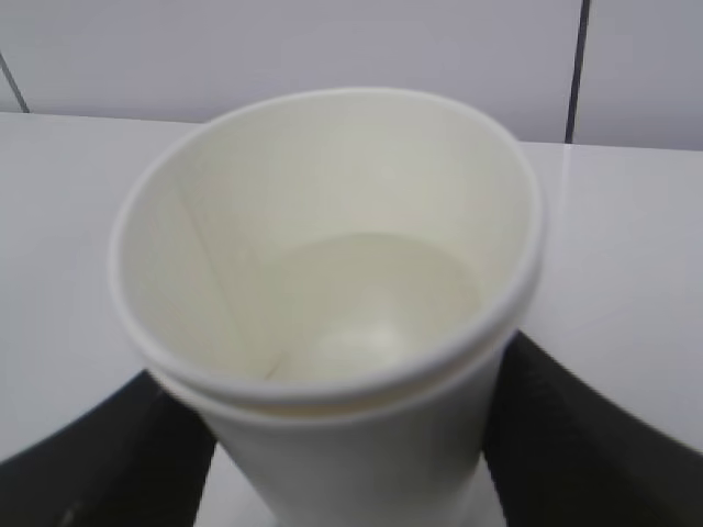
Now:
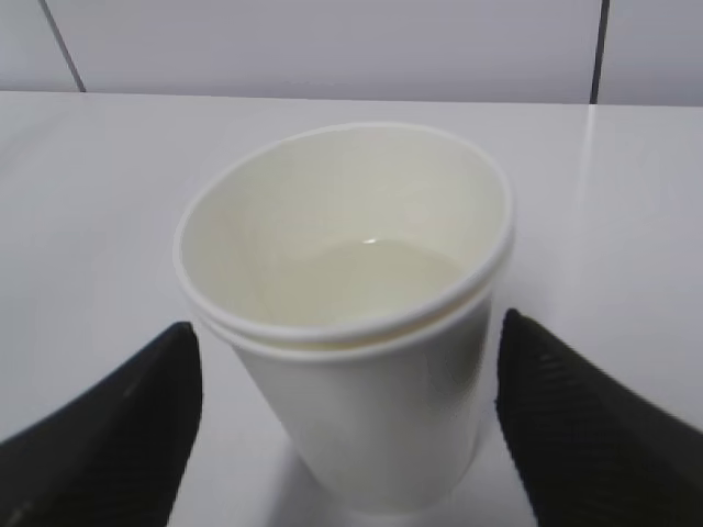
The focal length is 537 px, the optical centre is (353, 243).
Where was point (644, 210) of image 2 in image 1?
[625, 273]
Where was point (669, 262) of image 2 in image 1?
[654, 340]
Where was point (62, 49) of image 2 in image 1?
[2, 67]
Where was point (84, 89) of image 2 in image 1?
[27, 109]
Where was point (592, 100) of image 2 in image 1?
[568, 139]
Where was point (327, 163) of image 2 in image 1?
[253, 250]
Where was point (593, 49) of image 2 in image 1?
[569, 86]
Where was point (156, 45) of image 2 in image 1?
[103, 65]
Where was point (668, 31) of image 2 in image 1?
[648, 69]
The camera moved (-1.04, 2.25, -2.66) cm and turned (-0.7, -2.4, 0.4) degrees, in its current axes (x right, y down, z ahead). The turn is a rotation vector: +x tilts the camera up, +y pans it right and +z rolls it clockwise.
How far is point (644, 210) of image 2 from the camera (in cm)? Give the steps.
Match in image 1: (625, 273)
Lens distortion: small
Without the rotation = (625, 273) rotated by (0.7, 2.4, -0.4) degrees = (654, 265)
Shift in y = 265 - 210 = 55 px
Pixels from centre = 265 - 243 = 22 px
Depth = (focal length × move down - pixels from centre × move ahead) / shift = (537 × 2.25 - 22 × (-2.66)) / 55 = (1208.25 - (-58.52)) / 55 = 1266.77 / 55 = 23.0 cm
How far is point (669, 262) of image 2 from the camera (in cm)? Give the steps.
Match in image 1: (654, 340)
Lens distortion: small
Without the rotation = (654, 340) rotated by (0.7, 2.4, -0.4) degrees = (684, 333)
Shift in y = 333 - 262 = 71 px
Pixels from centre = 333 - 243 = 90 px
Depth = (focal length × move down - pixels from centre × move ahead) / shift = (537 × 2.25 - 90 × (-2.66)) / 71 = (1208.25 - (-239.4)) / 71 = 1447.65 / 71 = 20.4 cm
